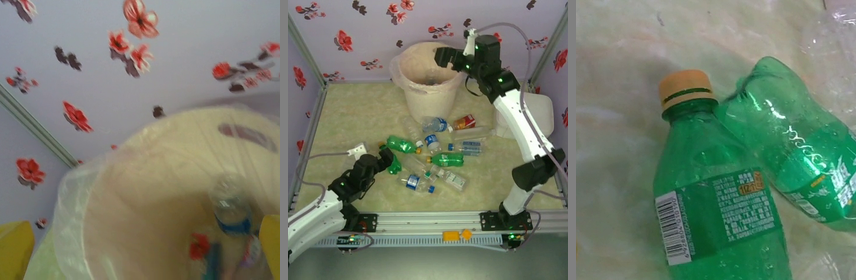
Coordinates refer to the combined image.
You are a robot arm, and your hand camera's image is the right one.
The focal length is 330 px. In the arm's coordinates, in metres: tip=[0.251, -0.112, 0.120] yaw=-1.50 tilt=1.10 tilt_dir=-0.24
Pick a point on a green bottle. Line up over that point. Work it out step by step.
Green bottle: at (718, 246)
Going straight down, the gripper lands at: (656, 245)
Gap right in the picture ≈ 0.019 m
Gap up in the picture ≈ -0.001 m
Picture right, in the arm's axes = (cos(yaw), sin(yaw)) = (cos(-1.50), sin(-1.50)) = (0.071, -0.997)
Picture up, in the arm's axes = (-sin(yaw), cos(yaw)) = (0.997, 0.071)
Move = gap right × picture right + gap up × picture up = 0.019 × (0.071, -0.997) + (-0.001) × (0.997, 0.071) = (0.000, -0.019) m
New position = tip + move = (0.251, -0.112) + (0.000, -0.019) = (0.251, -0.131) m
Length of the move = √(0.000² + (-0.019)²) = 0.019 m
Already lined up (within 0.02 m)? 0.019 < 0.02, so yes
